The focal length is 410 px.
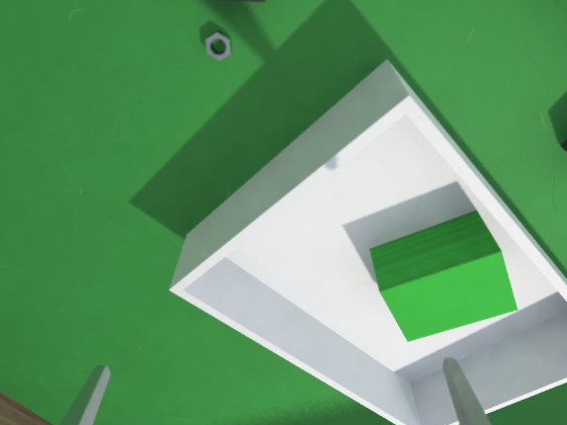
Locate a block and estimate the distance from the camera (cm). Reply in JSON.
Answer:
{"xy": [443, 277], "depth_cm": 20.1}

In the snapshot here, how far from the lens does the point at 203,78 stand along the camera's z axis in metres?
0.180

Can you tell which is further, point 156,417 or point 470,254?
point 156,417

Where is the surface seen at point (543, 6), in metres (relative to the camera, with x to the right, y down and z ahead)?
(0.103, -0.082, 0.159)

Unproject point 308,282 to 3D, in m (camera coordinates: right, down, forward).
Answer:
(0.015, 0.043, 0.252)

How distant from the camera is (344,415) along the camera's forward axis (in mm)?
353

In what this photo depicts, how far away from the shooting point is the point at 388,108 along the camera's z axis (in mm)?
145

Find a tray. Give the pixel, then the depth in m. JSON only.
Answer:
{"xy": [330, 274], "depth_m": 0.247}

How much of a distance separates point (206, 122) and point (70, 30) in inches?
2.53

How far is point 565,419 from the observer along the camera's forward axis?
13.94 inches

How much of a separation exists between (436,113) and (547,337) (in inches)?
7.04

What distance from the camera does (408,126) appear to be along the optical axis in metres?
0.188

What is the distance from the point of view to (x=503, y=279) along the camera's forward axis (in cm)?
20.1

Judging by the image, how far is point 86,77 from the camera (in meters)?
0.181

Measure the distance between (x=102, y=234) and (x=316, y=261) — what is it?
122mm

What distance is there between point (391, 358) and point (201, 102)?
22.4cm

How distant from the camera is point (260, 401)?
341mm

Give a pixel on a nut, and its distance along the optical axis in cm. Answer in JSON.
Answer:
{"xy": [213, 51], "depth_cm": 16.9}
